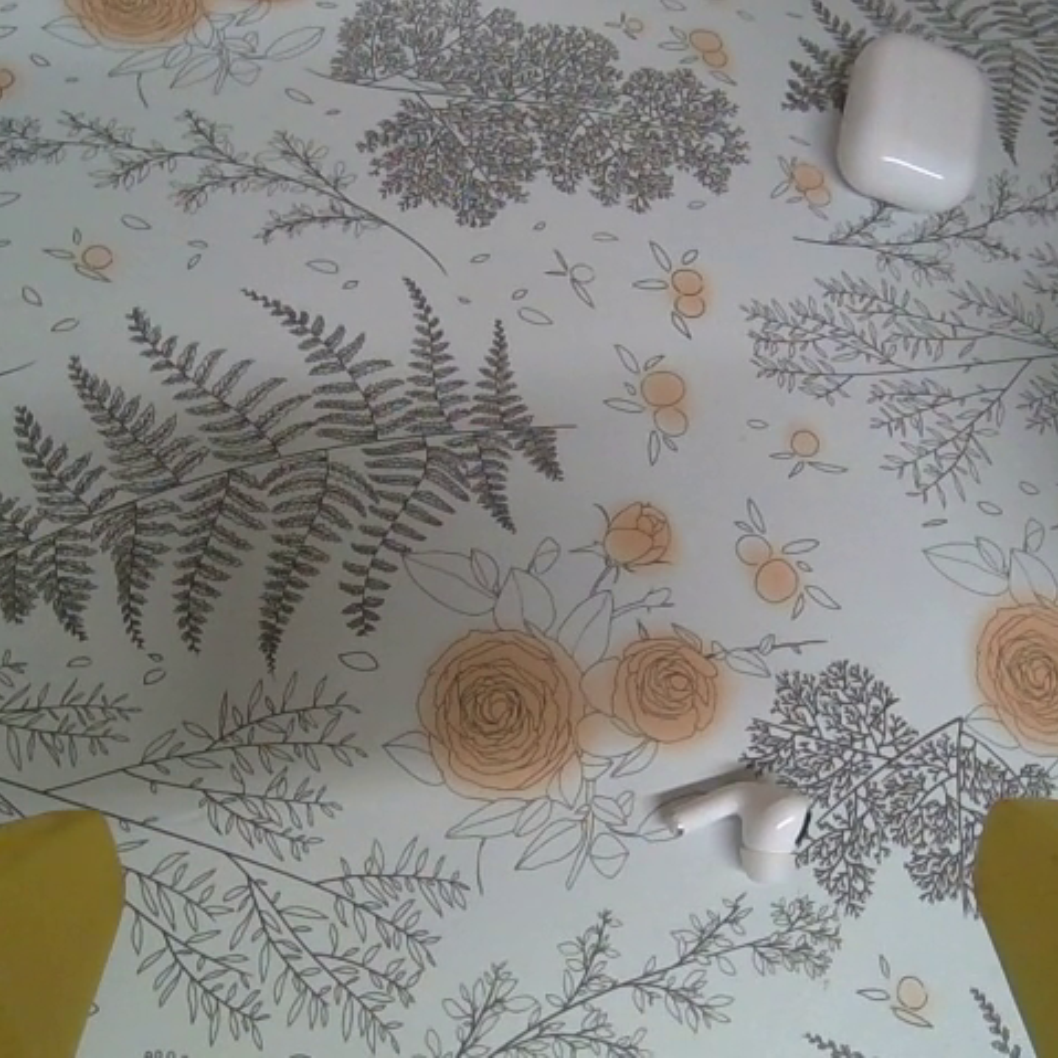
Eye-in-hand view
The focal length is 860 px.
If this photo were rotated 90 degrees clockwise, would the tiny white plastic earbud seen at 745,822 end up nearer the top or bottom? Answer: bottom
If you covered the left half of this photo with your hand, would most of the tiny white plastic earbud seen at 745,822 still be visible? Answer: yes
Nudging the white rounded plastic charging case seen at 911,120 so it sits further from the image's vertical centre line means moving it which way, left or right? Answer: right
